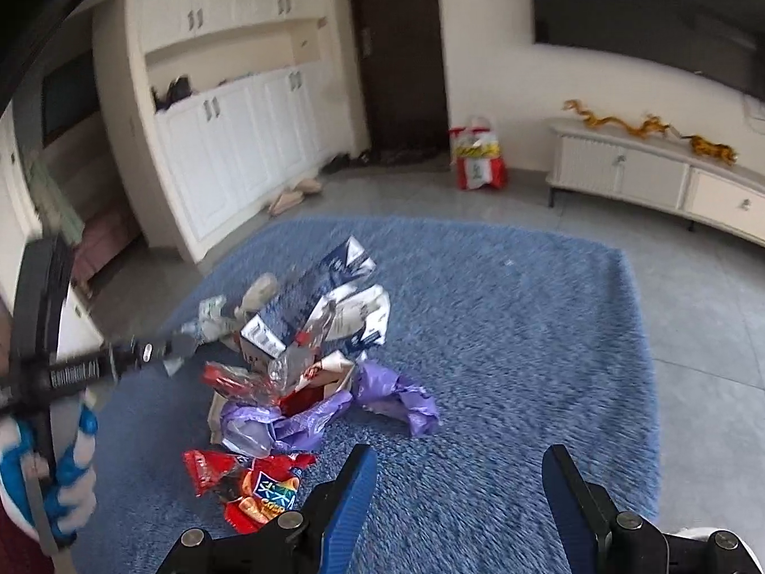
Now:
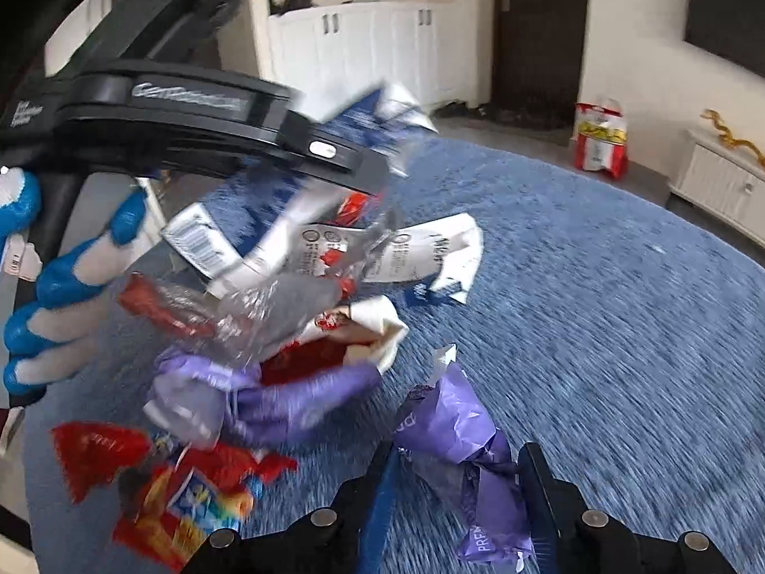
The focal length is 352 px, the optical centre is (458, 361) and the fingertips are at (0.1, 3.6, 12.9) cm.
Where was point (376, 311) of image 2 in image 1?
[335, 360]
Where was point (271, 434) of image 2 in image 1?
[298, 442]
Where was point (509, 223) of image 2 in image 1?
[400, 279]
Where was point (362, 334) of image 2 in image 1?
[330, 376]
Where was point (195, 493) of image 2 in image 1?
[264, 483]
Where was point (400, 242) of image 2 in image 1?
[337, 312]
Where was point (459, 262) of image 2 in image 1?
[376, 318]
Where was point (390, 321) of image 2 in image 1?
[343, 363]
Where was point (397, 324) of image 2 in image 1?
[348, 364]
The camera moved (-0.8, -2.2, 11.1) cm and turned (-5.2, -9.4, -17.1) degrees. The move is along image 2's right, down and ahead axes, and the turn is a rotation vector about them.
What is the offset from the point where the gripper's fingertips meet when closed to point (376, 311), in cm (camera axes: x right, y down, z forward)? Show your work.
In image 1: (335, 360)
Lens distortion: too large to triangulate
Depth ≈ 14.3 cm
Right of the camera = (x - centre x) × depth / focal length = (376 - 458) × 14.3 / 352 = -3.3 cm
Down from the camera = (y - centre y) × depth / focal length = (311 - 361) × 14.3 / 352 = -2.0 cm
From the fingertips = (right, down, depth) - fingertips = (-3.3, -2.0, 14.3) - (0.1, 3.6, 12.9) = (-3.4, -5.6, 1.4) cm
Is that point where the fingertips would close? no
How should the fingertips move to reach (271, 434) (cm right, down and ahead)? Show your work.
In image 1: (298, 442)
Lens distortion: too large to triangulate
Depth ≈ 11.6 cm
Right of the camera ≈ -7.0 cm
Down from the camera ≈ 2.7 cm
From the fingertips = (right, down, depth) - fingertips = (-7.0, 2.7, 11.6) - (0.1, 3.6, 12.9) = (-7.1, -0.9, -1.3) cm
Is that point where the fingertips would close? no
